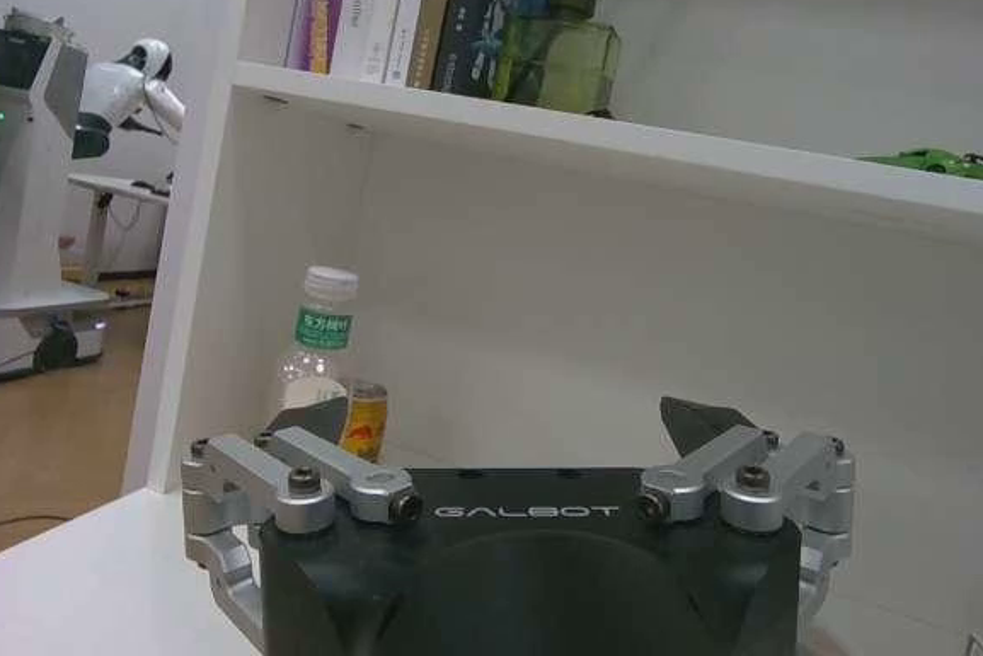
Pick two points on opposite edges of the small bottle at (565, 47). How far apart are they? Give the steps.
Physical size ≈ 9.3 cm
Opposite edges: (504, 37), (617, 56)
Size in the image = √((617 - 504)² + (56 - 37)²) = 115 px
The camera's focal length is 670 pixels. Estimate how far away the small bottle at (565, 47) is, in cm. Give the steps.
Distance from the camera = focal length × physical size / size in the image = 670 × 9.3 / 115 = 54.2 cm
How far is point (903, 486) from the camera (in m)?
0.58
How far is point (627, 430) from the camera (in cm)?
64.6
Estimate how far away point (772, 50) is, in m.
0.60
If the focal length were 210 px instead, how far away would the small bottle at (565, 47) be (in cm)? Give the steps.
Distance from the camera = focal length × physical size / size in the image = 210 × 9.3 / 115 = 17.0 cm
